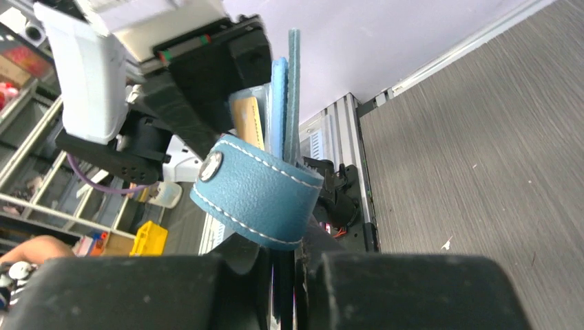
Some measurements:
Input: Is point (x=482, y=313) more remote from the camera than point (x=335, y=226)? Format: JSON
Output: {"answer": false}
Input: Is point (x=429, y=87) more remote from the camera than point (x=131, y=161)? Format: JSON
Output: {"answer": true}
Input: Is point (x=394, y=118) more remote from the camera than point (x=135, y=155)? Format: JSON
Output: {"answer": true}
